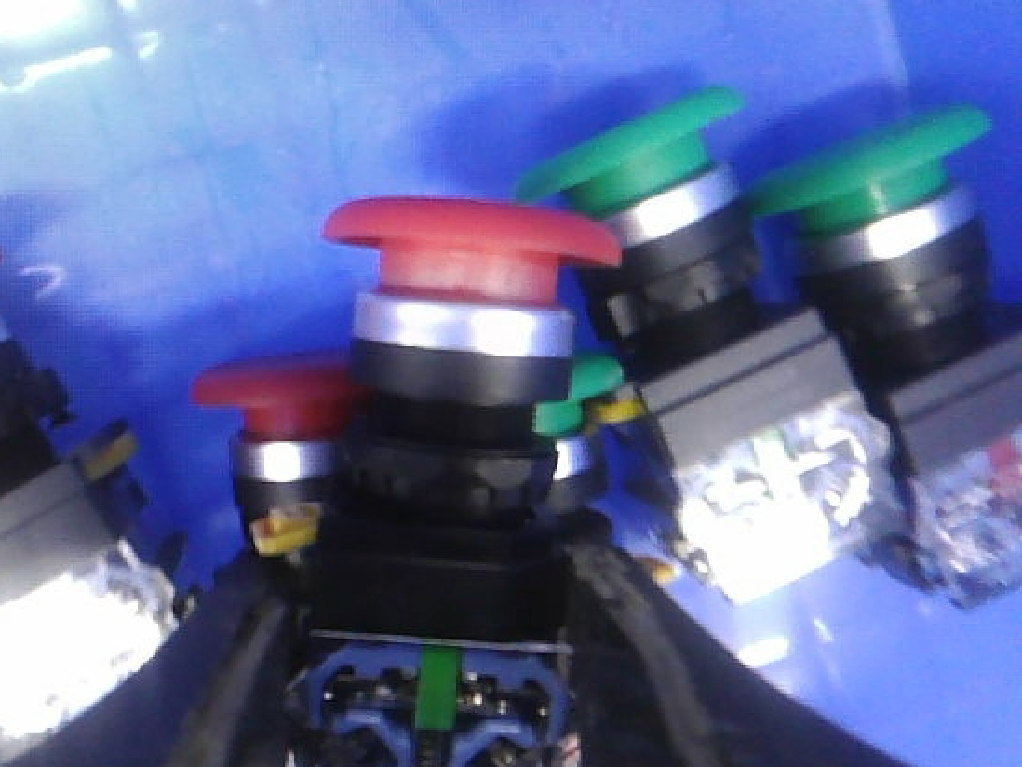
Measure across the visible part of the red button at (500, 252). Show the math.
Actual span: about 3.5 cm
Edge pixels: (346, 243), (619, 259)
Span in pixels = sqrt((619 - 346)^2 + (259 - 243)^2) = 273 px
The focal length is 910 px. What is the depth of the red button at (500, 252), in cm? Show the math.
Distance from the camera = focal length * actual span / span in pixels = 910 * 3.5 / 273 = 11.7 cm
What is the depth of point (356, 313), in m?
0.117
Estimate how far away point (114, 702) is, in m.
0.071
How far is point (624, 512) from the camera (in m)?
0.169
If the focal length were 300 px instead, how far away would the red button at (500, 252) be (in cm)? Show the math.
Distance from the camera = focal length * actual span / span in pixels = 300 * 3.5 / 273 = 3.8 cm
